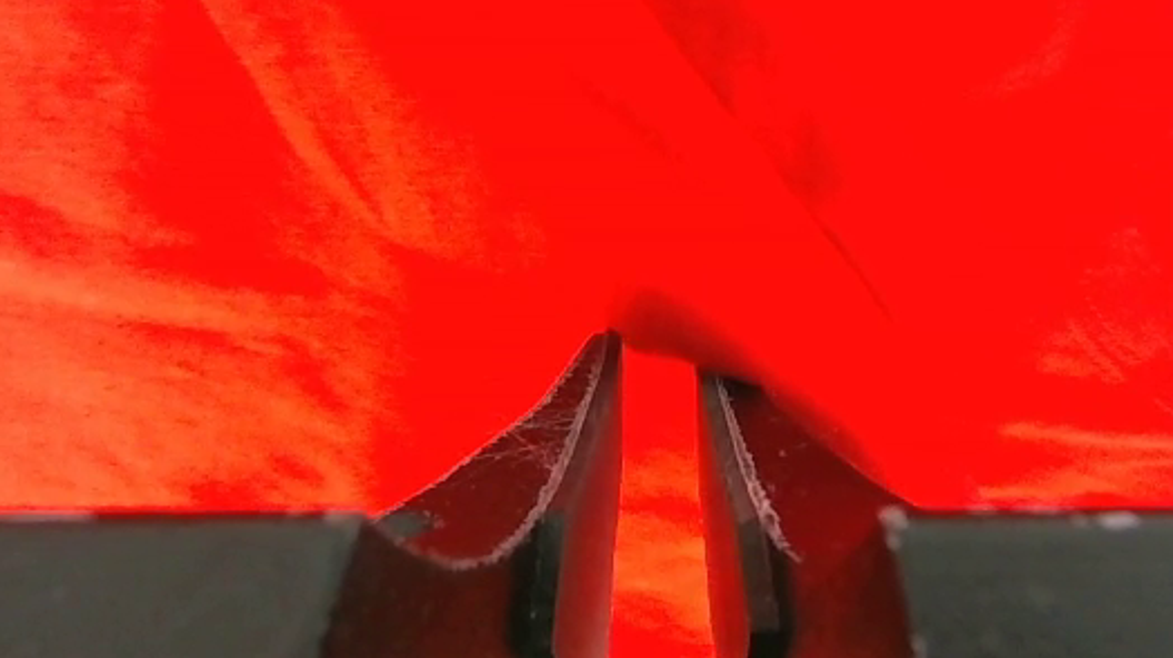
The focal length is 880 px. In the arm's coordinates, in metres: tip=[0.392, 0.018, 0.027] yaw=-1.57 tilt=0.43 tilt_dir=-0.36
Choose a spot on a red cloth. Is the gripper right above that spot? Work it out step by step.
Red cloth: pixel (903, 59)
Going straight down, the gripper lands at: (650, 336)
Offset right in the image ≈ 0.042 m
Offset up in the image ≈ 0.048 m
Image right, in the arm's axes = (cos(yaw), sin(yaw)) = (cos(-1.57), sin(-1.57)) = (0.001, -1.000)
Image up, in the arm's axes = (-sin(yaw), cos(yaw)) = (1.000, 0.001)
Move = offset right × image right + offset up × image up = 0.042 × (0.001, -1.000) + 0.048 × (1.000, 0.001) = (0.048, -0.042) m
New position = tip + move = (0.392, 0.018) + (0.048, -0.042) = (0.440, -0.024) m
Length of the move = √(0.048² + (-0.042)²) = 0.064 m
Lined up (within 0.02 m)? 0.064 ≥ 0.02, so no
